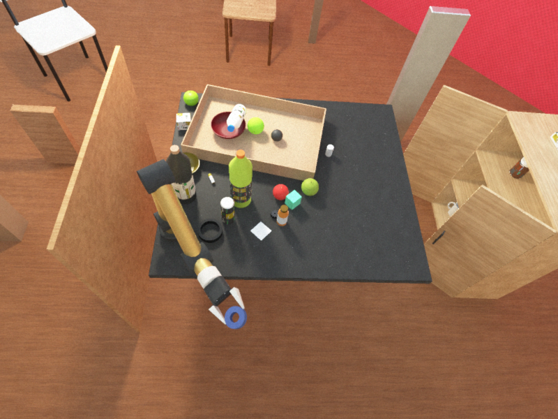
the block at x=293, y=200 distance to camera	1.54 m.
the bottle at x=181, y=176 depth value	1.39 m.
the spot at x=14, y=406 vs the spot at x=211, y=221 farther	The spot at x=14, y=406.
